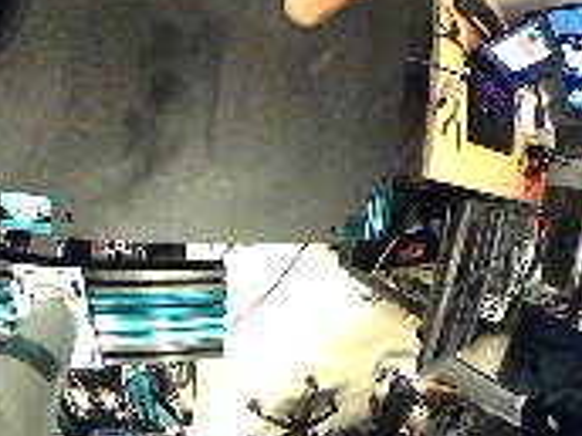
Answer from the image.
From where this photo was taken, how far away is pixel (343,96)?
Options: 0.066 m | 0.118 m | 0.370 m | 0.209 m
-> 0.370 m
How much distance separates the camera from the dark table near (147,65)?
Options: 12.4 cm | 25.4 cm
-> 25.4 cm
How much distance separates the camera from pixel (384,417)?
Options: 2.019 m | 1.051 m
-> 2.019 m
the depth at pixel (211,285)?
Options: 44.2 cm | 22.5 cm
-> 44.2 cm
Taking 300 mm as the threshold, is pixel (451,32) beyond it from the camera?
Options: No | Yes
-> Yes
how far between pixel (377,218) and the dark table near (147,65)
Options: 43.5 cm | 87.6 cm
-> 43.5 cm
